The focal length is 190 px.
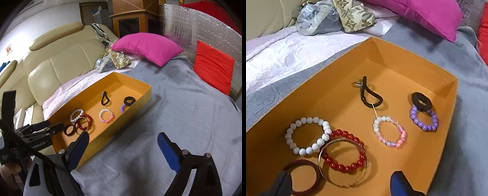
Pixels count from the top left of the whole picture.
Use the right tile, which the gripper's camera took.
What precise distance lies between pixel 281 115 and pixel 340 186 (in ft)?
0.39

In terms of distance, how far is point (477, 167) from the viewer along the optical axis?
279 millimetres

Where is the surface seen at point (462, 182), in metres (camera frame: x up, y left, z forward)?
(-0.126, -0.160, 0.249)

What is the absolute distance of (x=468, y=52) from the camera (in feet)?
1.84

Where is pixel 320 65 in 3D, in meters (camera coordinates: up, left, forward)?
(0.069, 0.093, 0.374)

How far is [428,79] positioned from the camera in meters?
0.38

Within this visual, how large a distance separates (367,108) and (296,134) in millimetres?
121

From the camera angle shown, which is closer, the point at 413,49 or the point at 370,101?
the point at 370,101

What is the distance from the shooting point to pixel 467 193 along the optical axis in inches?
9.25

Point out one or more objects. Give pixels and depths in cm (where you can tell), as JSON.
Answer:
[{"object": "black hair tie", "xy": [420, 99]}, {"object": "purple bead bracelet", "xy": [424, 118]}, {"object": "pale pink sheet", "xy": [249, 73], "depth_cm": 33.7}, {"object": "white bead bracelet", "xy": [308, 136]}, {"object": "metal ring", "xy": [370, 95]}, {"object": "dark maroon flat bangle", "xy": [303, 180]}]

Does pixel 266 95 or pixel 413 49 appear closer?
pixel 266 95

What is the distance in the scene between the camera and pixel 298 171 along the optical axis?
0.21m

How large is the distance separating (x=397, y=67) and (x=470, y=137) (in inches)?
8.25

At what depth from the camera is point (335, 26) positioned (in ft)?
1.81

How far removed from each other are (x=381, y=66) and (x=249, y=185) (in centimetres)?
34.0

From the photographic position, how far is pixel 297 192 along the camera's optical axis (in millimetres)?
185

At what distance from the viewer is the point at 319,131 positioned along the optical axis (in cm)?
25.8

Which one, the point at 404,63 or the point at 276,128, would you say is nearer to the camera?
the point at 276,128
